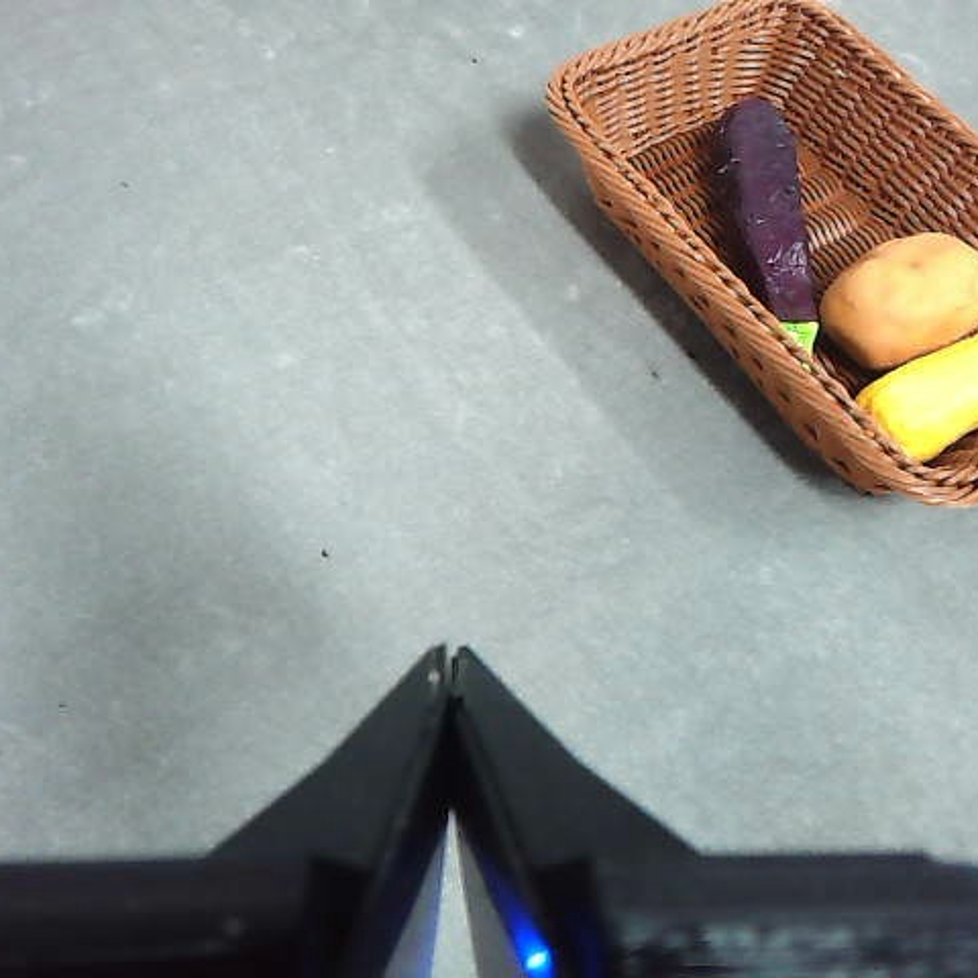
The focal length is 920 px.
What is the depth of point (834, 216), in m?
0.523
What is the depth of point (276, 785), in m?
0.357
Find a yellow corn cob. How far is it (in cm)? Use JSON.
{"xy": [966, 388], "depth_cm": 42.0}
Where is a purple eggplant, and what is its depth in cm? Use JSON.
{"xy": [767, 196], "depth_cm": 46.8}
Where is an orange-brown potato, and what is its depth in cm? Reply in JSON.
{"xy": [905, 296], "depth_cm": 43.8}
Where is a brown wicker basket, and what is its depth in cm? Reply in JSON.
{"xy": [636, 106], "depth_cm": 51.2}
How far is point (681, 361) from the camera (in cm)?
47.3
